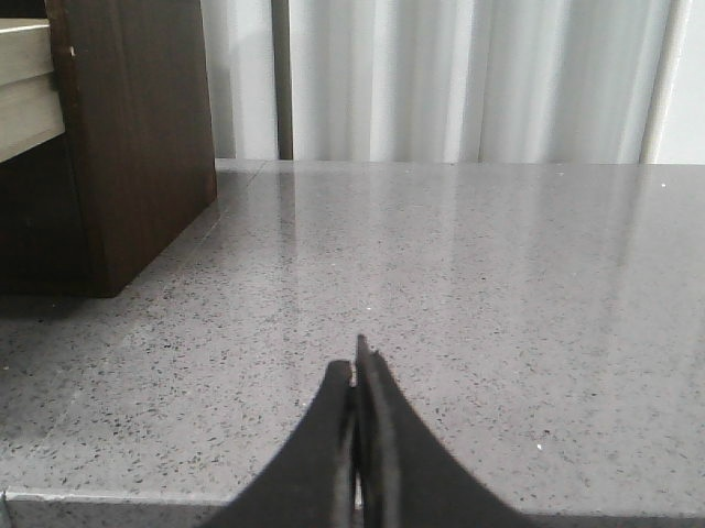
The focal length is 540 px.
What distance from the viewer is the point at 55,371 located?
0.295 meters

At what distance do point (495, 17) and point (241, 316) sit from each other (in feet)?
1.880

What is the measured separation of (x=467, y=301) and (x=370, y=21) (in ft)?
1.588

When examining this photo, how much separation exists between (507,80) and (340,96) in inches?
9.10

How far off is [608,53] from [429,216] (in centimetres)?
39.0

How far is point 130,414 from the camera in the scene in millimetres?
263

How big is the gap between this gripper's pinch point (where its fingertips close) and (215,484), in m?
0.136

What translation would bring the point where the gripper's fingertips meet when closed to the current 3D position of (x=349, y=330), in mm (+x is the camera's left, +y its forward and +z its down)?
(3, 221, 17)

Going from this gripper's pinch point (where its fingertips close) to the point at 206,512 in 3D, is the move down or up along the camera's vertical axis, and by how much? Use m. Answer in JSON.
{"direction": "down", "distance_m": 0.071}

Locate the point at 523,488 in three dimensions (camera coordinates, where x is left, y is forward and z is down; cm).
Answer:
(-7.1, 22.1, 9.6)

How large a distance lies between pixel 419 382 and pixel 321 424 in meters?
0.211

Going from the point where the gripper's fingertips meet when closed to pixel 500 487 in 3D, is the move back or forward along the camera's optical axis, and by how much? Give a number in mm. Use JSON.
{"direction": "forward", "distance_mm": 106}

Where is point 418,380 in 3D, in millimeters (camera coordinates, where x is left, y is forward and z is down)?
(-37, 290, 69)

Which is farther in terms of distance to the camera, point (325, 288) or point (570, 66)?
point (570, 66)

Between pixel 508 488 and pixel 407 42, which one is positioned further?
pixel 407 42

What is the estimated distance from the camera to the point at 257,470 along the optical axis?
0.753 ft

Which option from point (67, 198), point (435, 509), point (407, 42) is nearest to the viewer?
point (435, 509)

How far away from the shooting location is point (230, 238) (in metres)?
0.488

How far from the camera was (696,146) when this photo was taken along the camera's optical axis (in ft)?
2.509

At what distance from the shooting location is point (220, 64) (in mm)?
755

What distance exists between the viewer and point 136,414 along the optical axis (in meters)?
0.263

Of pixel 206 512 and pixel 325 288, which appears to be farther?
pixel 325 288

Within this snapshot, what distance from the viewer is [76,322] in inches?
13.49

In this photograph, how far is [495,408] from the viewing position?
0.881 ft

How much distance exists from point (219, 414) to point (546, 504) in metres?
0.150

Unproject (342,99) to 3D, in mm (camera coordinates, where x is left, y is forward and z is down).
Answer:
(10, 764, -214)

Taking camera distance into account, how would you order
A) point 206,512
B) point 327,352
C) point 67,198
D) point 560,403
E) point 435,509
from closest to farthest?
point 435,509, point 206,512, point 560,403, point 327,352, point 67,198
